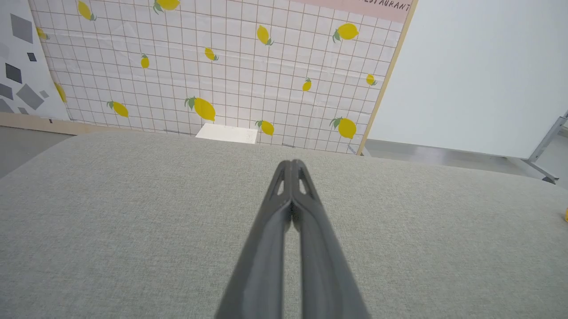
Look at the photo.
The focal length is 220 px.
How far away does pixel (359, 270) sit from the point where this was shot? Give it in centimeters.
I'd say 21 centimeters.
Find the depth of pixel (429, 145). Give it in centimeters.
Depth: 119 centimeters.
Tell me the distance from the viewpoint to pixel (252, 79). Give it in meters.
0.81 meters from the camera.
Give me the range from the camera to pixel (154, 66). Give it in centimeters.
78 centimeters.
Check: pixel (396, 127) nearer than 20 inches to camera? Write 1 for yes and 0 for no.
0
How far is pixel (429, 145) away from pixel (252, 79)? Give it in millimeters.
My estimate is 1036 millimeters.
